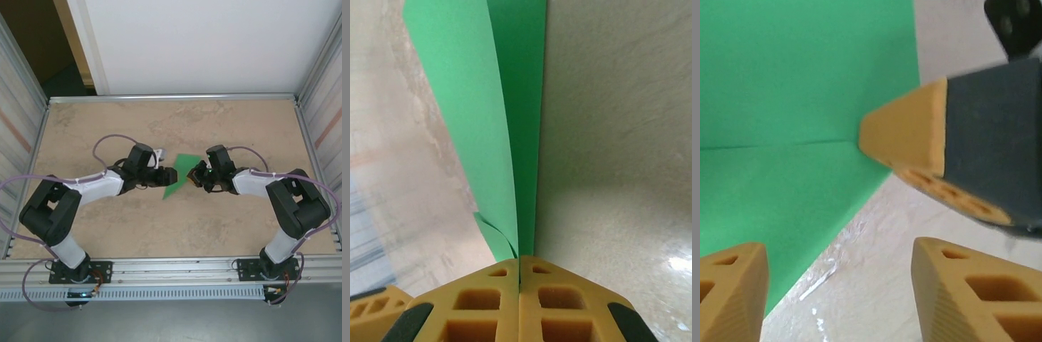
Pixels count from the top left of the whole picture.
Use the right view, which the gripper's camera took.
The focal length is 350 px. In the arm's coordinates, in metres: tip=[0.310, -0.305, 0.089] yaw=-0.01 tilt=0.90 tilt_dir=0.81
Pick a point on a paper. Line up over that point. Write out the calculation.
Paper: at (784, 85)
Going straight down, the gripper lands at: (749, 233)
Gap right in the picture ≈ 0.009 m
Gap up in the picture ≈ 0.058 m
Picture right, in the arm's axes = (cos(yaw), sin(yaw)) = (cos(-0.01), sin(-0.01)) = (1.000, -0.010)
Picture up, in the arm's axes = (-sin(yaw), cos(yaw)) = (0.010, 1.000)
Move = gap right × picture right + gap up × picture up = 0.009 × (1.000, -0.010) + 0.058 × (0.010, 1.000) = (0.010, 0.058) m
Target = tip + move = (0.310, -0.305) + (0.010, 0.058) = (0.320, -0.247) m
Length of the move = √(0.010² + 0.058²) = 0.059 m
Lined up before the move (within 0.02 m)? 0.059 ≥ 0.02, so no
